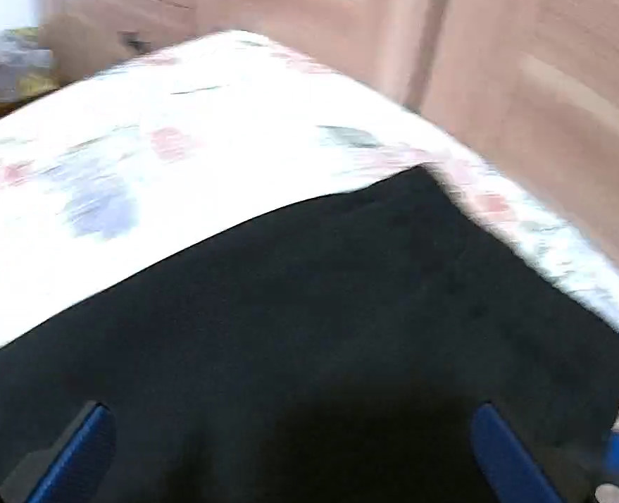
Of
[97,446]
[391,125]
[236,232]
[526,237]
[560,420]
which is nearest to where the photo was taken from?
[97,446]

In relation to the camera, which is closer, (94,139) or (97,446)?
(97,446)

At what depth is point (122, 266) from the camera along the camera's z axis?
0.246 metres

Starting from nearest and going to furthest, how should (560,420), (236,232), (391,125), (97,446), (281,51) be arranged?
(97,446) → (560,420) → (236,232) → (391,125) → (281,51)

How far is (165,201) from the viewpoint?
285 millimetres

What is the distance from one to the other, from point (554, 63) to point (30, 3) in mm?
1770

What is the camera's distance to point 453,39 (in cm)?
33.1

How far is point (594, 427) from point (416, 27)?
34.6 centimetres

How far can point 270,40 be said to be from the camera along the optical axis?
48.7 centimetres

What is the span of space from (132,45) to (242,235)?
0.757m

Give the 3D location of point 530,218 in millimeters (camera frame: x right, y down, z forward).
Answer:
(184, -30, 328)

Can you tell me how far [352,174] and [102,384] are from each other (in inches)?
9.00

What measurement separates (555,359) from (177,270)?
214 millimetres

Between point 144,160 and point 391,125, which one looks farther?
point 391,125

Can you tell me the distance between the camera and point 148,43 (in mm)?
721

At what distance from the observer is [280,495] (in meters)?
0.160

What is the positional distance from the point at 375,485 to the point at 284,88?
0.357 m

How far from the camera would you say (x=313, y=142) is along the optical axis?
0.347 meters

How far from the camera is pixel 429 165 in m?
0.351

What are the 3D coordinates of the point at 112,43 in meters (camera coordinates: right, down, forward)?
(-0.448, -0.491, 0.849)

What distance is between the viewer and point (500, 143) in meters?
0.350

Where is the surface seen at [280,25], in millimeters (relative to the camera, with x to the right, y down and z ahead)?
(-33, -273, 472)

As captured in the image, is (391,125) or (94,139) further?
(391,125)
